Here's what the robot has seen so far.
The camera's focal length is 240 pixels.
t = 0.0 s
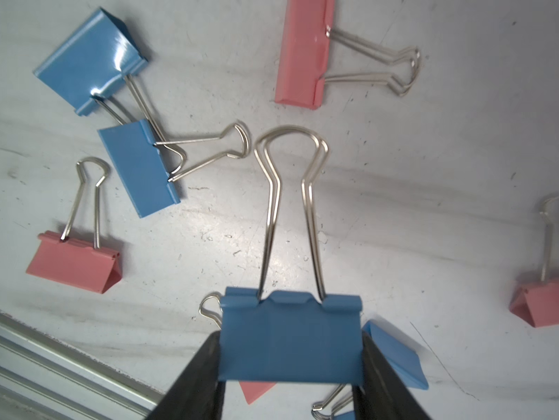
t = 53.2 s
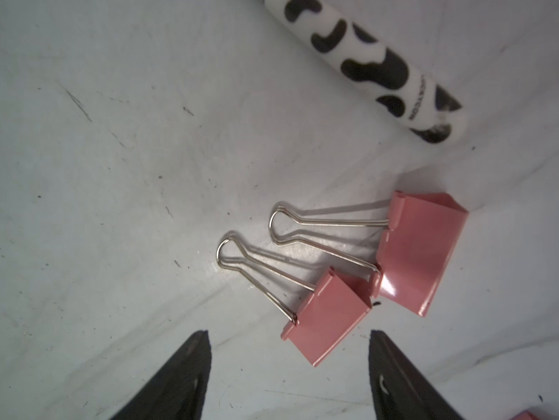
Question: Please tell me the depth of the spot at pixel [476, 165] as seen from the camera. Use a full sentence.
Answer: The estimated depth of the spot at pixel [476, 165] from the camera is 0.090 m.

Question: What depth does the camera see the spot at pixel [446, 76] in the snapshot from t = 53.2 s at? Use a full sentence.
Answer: The estimated depth of the spot at pixel [446, 76] in the snapshot from t = 53.2 s from the camera is 0.081 m.

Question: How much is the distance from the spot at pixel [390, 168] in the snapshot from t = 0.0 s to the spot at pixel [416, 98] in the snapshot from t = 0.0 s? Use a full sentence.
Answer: In the real scene, the spot at pixel [390, 168] in the snapshot from t = 0.0 s and the spot at pixel [416, 98] in the snapshot from t = 0.0 s are separated by 0.040 m, point to point.

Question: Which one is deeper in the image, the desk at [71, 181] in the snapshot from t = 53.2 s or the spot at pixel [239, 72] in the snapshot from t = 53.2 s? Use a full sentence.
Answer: Of the spot at pixel [239, 72] in the snapshot from t = 53.2 s and the desk at [71, 181] in the snapshot from t = 53.2 s, the one farther from the camera is the desk at [71, 181] in the snapshot from t = 53.2 s.

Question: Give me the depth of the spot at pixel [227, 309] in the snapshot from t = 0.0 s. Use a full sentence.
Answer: Looking through the camera, the spot at pixel [227, 309] in the snapshot from t = 0.0 s is about 0.077 m away.

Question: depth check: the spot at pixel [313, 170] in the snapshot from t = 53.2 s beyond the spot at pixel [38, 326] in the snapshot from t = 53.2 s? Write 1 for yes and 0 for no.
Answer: 0

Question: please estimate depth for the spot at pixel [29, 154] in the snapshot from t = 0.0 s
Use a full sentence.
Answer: By my estimate, the spot at pixel [29, 154] in the snapshot from t = 0.0 s is 0.157 m from the camera.

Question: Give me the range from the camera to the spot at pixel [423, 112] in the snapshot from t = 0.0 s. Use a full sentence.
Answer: The spot at pixel [423, 112] in the snapshot from t = 0.0 s sits 0.137 m from the camera.

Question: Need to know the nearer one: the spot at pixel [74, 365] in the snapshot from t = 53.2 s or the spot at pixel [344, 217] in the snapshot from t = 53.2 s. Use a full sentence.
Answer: Between the spot at pixel [74, 365] in the snapshot from t = 53.2 s and the spot at pixel [344, 217] in the snapshot from t = 53.2 s, the one more in the foreground is the spot at pixel [344, 217] in the snapshot from t = 53.2 s.

